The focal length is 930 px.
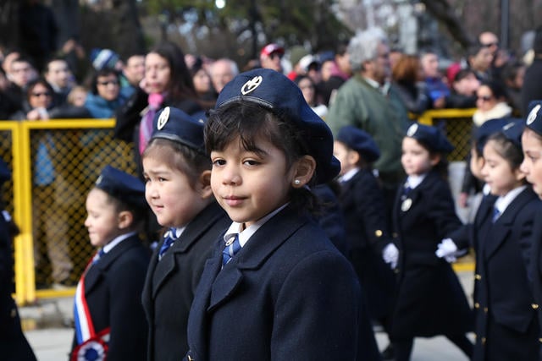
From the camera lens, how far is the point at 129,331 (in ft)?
12.2

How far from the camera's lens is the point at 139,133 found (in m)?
5.73

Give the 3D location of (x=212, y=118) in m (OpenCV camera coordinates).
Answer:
(-0.15, -0.16, 2.46)

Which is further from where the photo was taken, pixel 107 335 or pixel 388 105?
pixel 388 105

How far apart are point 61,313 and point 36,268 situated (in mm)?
680

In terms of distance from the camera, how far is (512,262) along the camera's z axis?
14.8ft

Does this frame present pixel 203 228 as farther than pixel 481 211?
No

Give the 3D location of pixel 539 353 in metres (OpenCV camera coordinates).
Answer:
(1.23, 0.79, 4.24)

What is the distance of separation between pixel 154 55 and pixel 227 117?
3.32 m

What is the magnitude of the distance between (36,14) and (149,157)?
33.0ft

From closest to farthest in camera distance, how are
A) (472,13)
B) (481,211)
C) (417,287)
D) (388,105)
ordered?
1. (481,211)
2. (417,287)
3. (388,105)
4. (472,13)

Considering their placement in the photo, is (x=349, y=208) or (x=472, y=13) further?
(x=472, y=13)

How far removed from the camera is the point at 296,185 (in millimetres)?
2439

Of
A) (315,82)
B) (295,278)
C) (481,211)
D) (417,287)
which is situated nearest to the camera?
(295,278)

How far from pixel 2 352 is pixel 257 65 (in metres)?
5.85

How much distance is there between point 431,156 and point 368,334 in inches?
128

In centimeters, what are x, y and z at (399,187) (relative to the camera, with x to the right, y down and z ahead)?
(91, 5, 661)

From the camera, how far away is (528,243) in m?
4.30

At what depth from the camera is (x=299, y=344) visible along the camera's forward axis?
2.23 metres

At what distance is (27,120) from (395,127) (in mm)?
3170

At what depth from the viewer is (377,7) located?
126 feet

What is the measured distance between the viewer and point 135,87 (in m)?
8.74

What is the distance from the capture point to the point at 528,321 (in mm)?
4371
